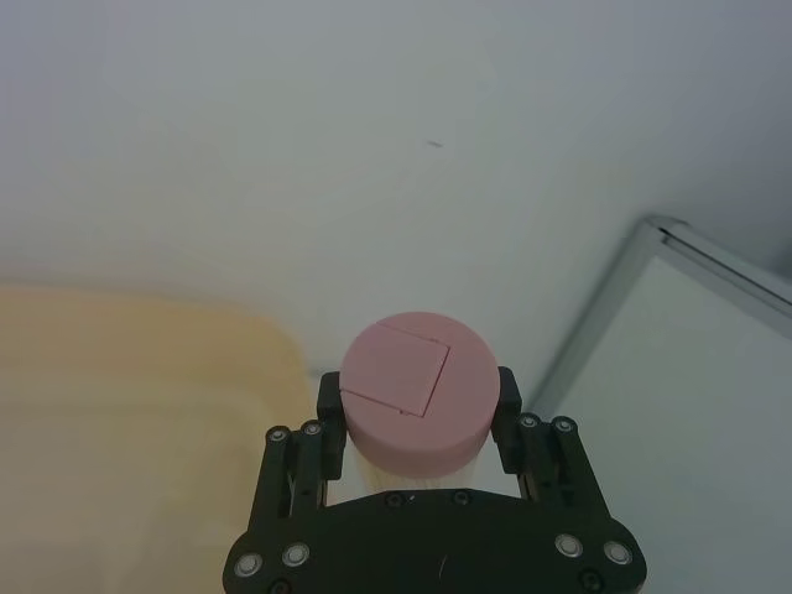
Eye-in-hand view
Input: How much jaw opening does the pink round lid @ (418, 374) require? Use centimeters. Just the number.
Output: 5.0
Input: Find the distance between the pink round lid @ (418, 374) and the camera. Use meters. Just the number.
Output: 0.158
